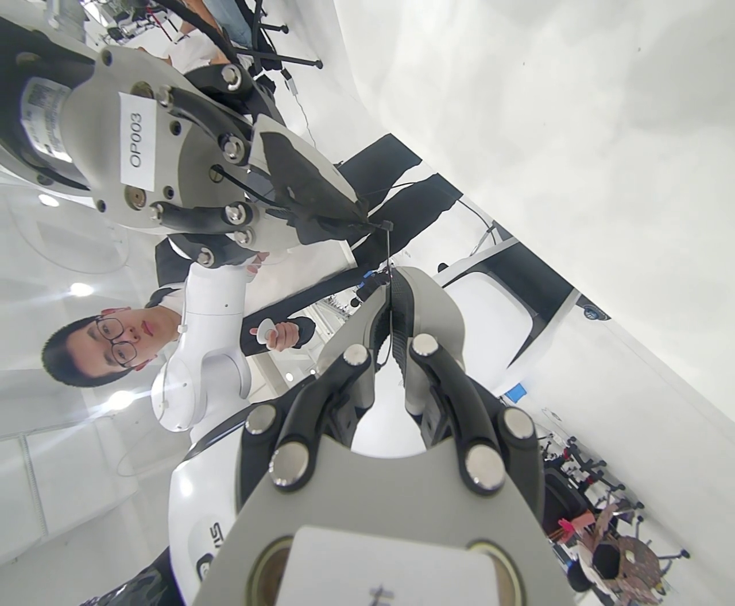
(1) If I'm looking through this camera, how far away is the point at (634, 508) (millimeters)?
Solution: I'd say 2825 mm.
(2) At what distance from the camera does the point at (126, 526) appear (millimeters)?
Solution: I'd say 3582 mm.
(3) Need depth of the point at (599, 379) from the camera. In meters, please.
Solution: 1.898 m from the camera.
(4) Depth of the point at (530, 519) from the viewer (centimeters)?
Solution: 5.3 cm or so.
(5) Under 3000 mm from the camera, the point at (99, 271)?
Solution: No
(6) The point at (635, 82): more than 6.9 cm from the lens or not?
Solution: Yes
